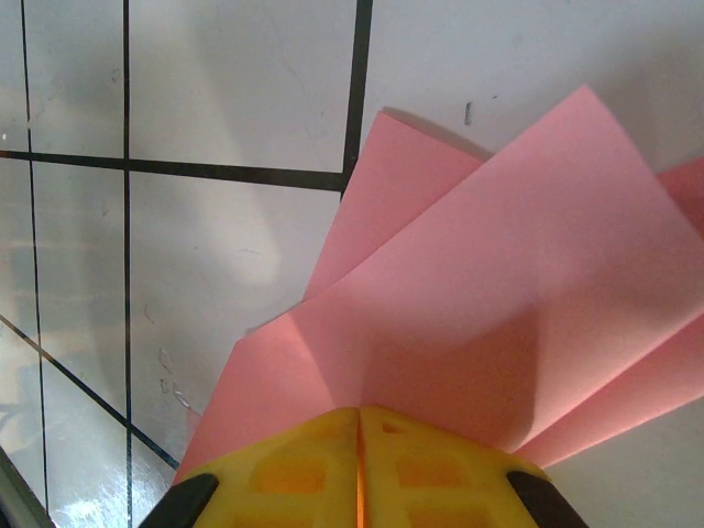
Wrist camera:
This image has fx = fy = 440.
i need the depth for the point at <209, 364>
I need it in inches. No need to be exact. approx. 5 inches
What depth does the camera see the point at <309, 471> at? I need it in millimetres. approx. 71 millimetres
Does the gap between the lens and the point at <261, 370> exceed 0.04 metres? yes
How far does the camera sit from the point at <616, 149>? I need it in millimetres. approx. 60 millimetres
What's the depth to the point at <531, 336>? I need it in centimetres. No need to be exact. approx. 7 centimetres
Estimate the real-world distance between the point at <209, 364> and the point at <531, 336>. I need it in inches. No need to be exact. approx. 4 inches
